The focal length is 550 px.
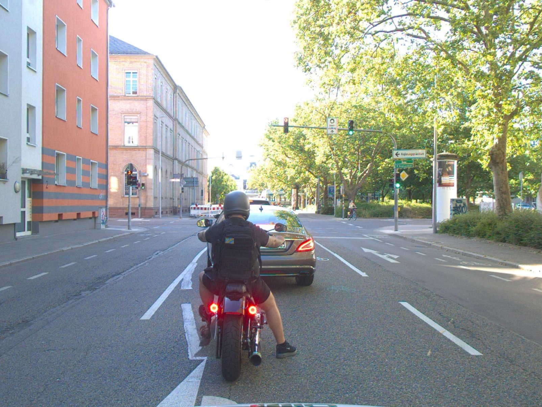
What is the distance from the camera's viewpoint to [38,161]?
21.3 meters

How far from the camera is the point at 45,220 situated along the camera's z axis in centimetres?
2192

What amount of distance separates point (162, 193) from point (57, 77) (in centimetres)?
3074

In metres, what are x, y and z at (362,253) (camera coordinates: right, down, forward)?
(2.80, 1.46, 16.72)

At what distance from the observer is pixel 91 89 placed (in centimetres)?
2810

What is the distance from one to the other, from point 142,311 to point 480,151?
56.6 feet

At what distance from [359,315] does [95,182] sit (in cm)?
2441

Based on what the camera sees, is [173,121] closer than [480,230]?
No

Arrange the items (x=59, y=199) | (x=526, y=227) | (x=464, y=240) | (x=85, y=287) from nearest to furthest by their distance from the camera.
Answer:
(x=85, y=287)
(x=526, y=227)
(x=464, y=240)
(x=59, y=199)

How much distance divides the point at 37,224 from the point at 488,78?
696 inches

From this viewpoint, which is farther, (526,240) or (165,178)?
(165,178)

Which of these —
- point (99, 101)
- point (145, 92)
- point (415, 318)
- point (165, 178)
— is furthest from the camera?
point (165, 178)

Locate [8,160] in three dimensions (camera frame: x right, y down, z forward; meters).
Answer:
(-8.98, -1.38, 18.58)

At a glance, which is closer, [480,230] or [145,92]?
[480,230]

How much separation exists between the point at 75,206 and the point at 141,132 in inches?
919

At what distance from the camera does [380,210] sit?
5286 cm

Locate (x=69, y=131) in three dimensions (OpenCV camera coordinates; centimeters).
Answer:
(-915, -312, 2467)

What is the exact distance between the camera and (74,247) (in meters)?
18.6

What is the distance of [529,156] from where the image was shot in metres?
21.8

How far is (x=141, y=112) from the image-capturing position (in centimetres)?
4801

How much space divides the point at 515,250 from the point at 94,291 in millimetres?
13353

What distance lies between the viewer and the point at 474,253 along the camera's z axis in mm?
17331

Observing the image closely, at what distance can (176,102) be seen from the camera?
6039 centimetres
